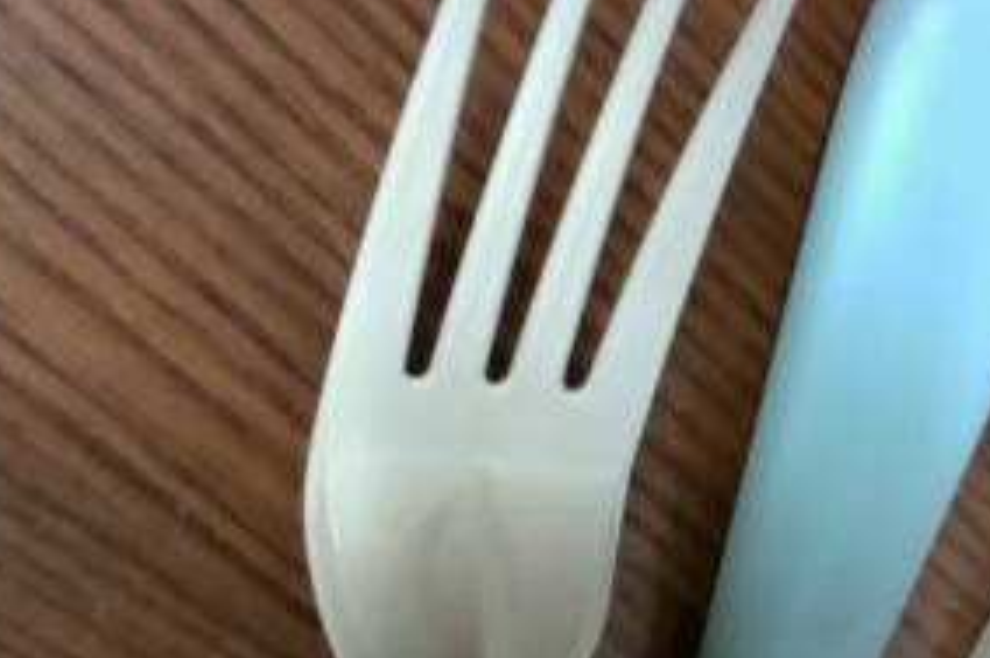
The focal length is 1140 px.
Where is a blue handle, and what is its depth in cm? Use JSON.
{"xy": [977, 92], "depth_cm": 8.7}
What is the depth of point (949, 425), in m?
0.093
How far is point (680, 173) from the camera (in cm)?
9.2
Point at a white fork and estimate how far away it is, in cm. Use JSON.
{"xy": [463, 463], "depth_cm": 9.0}
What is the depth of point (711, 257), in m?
0.095
